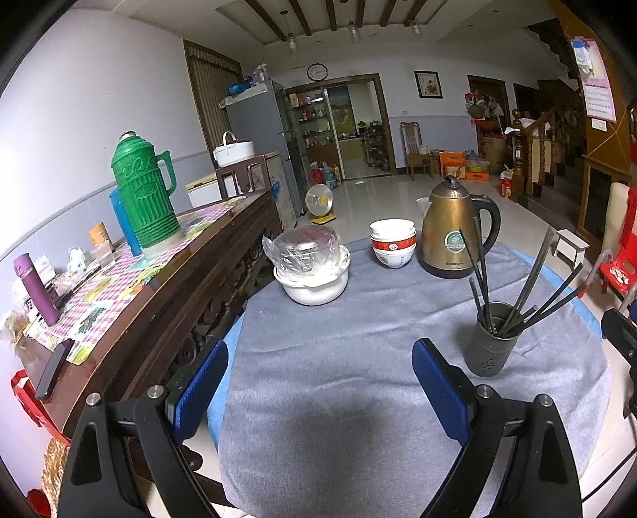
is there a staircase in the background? yes, on the right
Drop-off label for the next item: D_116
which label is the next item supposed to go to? The next item goes to D_116.
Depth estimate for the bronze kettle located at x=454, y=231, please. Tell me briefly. The estimated depth of the bronze kettle located at x=454, y=231 from the camera is 47.9 cm.
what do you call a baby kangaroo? A baby kangaroo is called a joey.
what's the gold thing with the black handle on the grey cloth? a kettle
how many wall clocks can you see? just one
